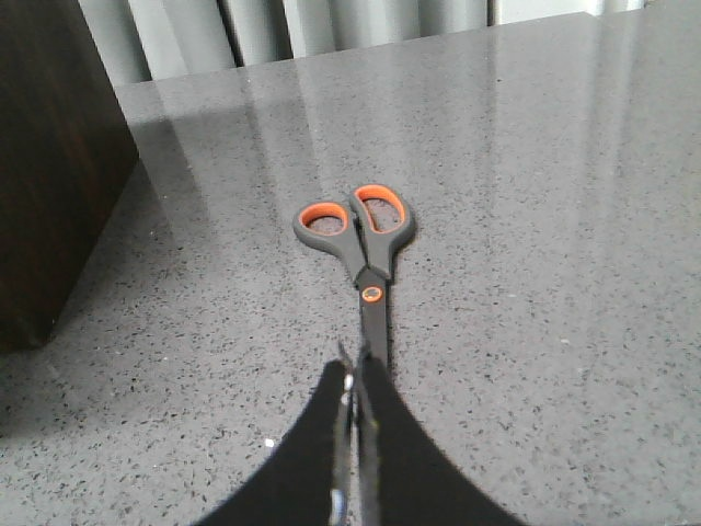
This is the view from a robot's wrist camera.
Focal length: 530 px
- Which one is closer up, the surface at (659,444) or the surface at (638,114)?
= surface at (659,444)
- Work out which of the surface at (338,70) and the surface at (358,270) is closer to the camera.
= surface at (358,270)
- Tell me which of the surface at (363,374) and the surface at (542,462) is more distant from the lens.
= surface at (542,462)
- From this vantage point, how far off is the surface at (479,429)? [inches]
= 8.8
